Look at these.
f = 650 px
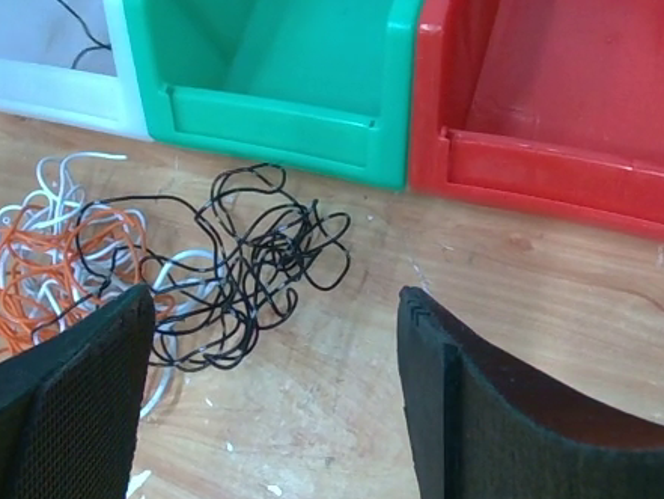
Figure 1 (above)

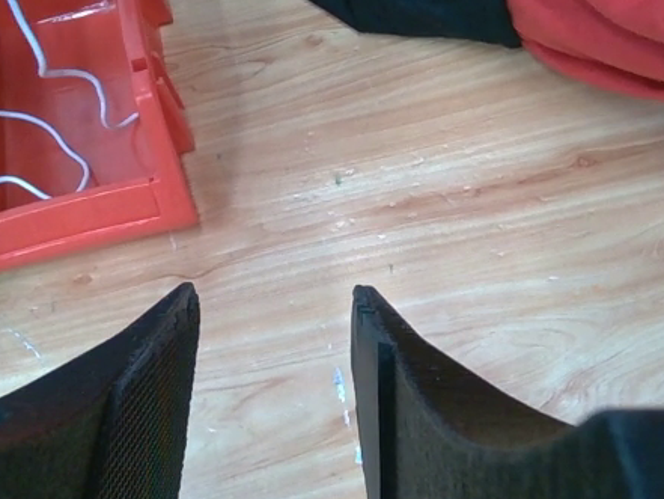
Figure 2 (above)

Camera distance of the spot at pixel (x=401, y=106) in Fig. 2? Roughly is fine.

approx. 347mm

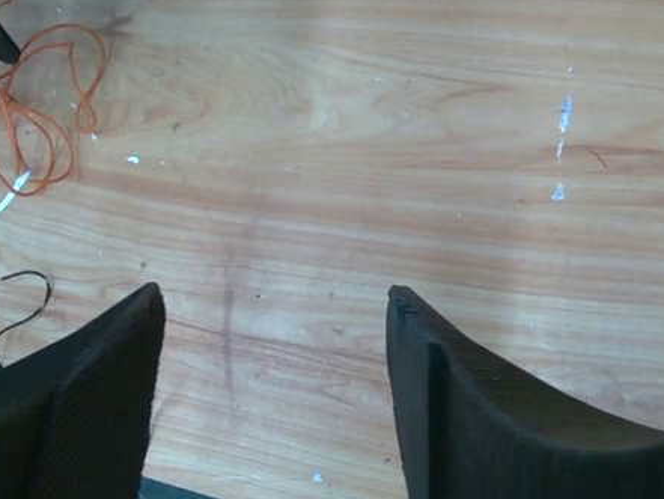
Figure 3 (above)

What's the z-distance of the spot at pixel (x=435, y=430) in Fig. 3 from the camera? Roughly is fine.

approx. 93mm

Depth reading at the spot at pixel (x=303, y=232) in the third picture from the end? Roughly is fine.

approx. 291mm

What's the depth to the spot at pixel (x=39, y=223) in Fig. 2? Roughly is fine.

approx. 300mm

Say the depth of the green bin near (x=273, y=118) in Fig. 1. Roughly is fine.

approx. 261mm

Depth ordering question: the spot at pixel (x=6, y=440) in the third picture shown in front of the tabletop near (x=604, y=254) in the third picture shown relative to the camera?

yes

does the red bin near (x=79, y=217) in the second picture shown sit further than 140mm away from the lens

yes

